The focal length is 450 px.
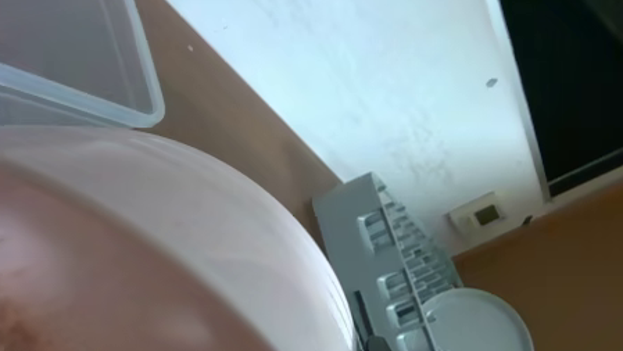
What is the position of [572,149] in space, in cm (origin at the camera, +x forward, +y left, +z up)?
(99.4, -60.9, 6.3)

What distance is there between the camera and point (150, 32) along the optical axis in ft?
1.703

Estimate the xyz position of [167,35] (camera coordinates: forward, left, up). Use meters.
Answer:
(0.548, 0.164, 0.160)

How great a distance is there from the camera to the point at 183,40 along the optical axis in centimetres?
58.2

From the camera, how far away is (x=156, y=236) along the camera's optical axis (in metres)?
0.070

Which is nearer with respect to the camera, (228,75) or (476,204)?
(228,75)

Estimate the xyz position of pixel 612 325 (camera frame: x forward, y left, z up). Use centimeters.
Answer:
(91.1, -66.7, -33.2)

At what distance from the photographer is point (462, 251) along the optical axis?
1207mm

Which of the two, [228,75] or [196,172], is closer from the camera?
[196,172]

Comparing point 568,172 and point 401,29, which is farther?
point 568,172

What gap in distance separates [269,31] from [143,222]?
610 mm

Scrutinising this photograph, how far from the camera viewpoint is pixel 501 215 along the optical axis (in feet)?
3.659

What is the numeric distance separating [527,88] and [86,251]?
2.876 feet

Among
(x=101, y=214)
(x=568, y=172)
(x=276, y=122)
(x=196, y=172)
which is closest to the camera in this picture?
(x=101, y=214)

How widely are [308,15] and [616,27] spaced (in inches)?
22.34

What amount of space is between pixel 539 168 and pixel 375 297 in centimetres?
64.0

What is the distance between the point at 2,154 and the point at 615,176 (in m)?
1.324

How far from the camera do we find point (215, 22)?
2.051 ft

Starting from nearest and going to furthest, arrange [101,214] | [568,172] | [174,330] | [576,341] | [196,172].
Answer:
[101,214]
[196,172]
[174,330]
[576,341]
[568,172]

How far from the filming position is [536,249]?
43.35 inches

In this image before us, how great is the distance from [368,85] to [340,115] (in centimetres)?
7.4

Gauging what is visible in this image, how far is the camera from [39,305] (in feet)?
0.397

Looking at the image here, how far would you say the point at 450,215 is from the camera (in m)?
1.078
